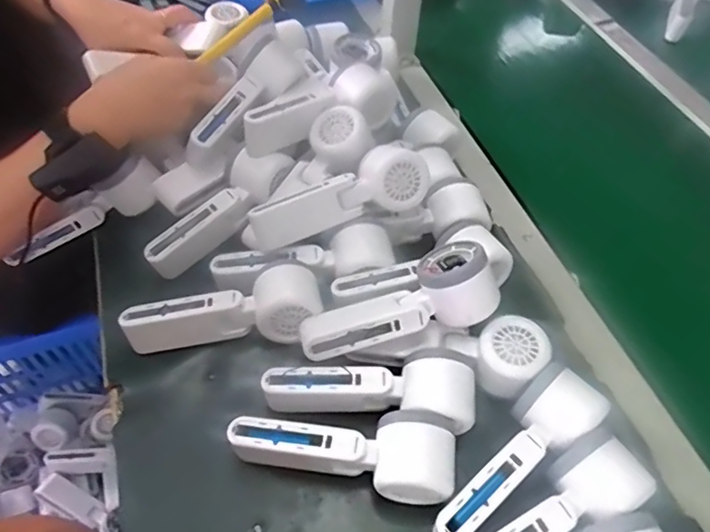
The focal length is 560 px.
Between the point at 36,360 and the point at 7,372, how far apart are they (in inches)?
1.92

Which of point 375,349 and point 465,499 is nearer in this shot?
point 465,499

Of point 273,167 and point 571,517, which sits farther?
point 273,167

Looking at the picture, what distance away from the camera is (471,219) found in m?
0.526

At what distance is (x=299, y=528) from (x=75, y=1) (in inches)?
22.16

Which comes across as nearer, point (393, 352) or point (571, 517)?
point (571, 517)

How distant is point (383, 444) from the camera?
1.333 ft

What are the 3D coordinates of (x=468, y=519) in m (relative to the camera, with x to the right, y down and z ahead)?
(0.078, 0.174, 0.381)

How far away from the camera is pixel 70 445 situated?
0.882m

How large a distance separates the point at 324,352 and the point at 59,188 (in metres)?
0.264

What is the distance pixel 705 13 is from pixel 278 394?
38.64 inches

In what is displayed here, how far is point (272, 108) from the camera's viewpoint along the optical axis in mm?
521

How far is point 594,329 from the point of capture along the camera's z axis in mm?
513

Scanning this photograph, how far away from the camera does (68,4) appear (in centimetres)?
58.5

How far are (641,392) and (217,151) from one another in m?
0.446

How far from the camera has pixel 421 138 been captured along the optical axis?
0.596 meters

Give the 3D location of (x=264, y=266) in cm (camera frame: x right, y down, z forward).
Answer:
(-8.1, 0.0, 49.7)

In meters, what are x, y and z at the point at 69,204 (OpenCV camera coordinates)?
(-0.280, -0.060, 0.546)

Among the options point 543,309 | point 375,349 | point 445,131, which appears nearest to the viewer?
point 375,349

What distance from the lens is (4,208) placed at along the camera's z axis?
463 mm

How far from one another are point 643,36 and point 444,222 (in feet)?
2.355

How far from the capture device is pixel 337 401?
437mm

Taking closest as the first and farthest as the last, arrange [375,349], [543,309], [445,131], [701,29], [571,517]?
[571,517] < [375,349] < [543,309] < [445,131] < [701,29]
